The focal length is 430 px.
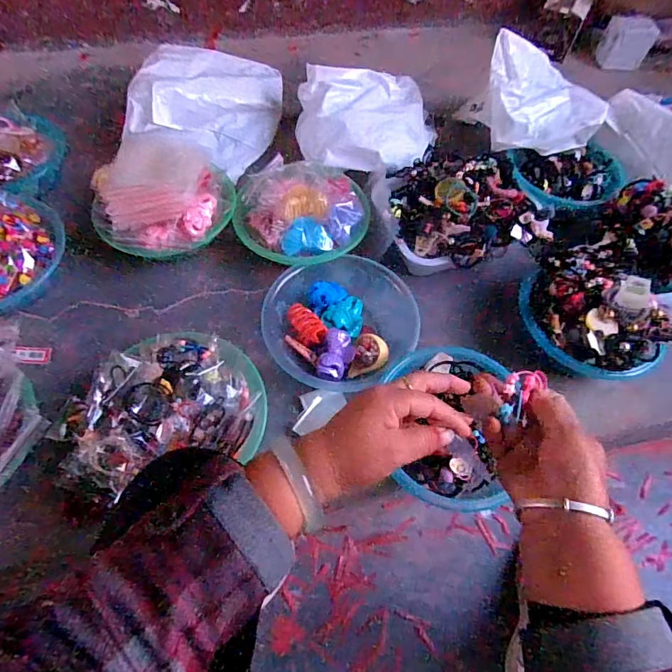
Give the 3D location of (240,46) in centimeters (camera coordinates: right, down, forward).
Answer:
(-26.0, -78.9, 117.9)

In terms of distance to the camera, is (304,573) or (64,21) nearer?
(304,573)

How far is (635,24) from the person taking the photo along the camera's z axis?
116.5 cm

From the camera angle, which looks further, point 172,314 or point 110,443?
point 172,314

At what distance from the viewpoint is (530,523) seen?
32.2 centimetres

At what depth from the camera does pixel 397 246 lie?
752 mm

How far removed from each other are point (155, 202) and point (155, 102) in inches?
9.88

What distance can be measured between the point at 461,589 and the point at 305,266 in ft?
1.955

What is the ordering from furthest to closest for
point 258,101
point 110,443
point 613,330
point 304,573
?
point 258,101 > point 304,573 > point 613,330 > point 110,443

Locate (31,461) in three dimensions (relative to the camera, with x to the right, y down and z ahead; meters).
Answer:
(-0.372, 0.153, 0.528)

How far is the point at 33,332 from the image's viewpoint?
2.155 feet

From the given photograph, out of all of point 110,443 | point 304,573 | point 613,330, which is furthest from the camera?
point 304,573

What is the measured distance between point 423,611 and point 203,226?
2.410ft

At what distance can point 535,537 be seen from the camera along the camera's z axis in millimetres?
317

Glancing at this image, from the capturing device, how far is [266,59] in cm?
122.1

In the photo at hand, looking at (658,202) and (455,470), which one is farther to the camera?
(658,202)

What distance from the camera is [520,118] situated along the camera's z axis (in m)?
0.855

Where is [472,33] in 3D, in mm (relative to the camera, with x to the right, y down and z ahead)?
(385, -850, 1216)

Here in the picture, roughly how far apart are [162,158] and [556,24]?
113.2cm

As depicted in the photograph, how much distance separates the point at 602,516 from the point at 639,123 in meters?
0.899

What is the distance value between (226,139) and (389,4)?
0.697m

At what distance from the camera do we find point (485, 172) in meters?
0.761

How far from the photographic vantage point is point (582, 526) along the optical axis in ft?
0.977
